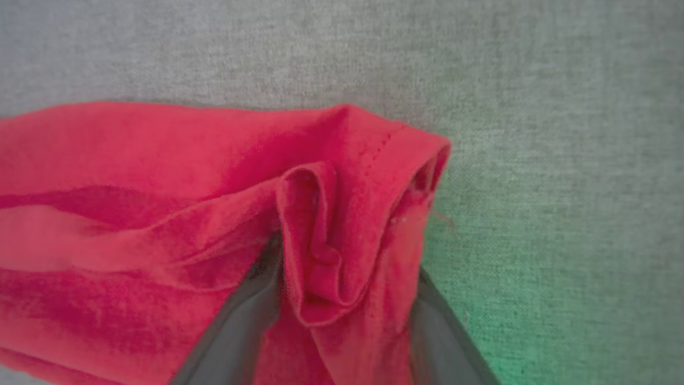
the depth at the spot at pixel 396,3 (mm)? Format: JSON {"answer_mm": 93}
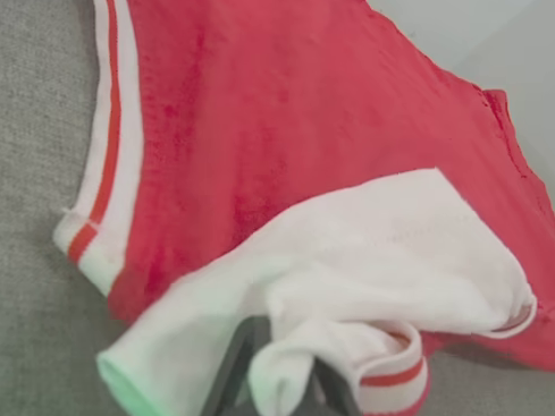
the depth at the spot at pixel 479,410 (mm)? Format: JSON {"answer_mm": 242}
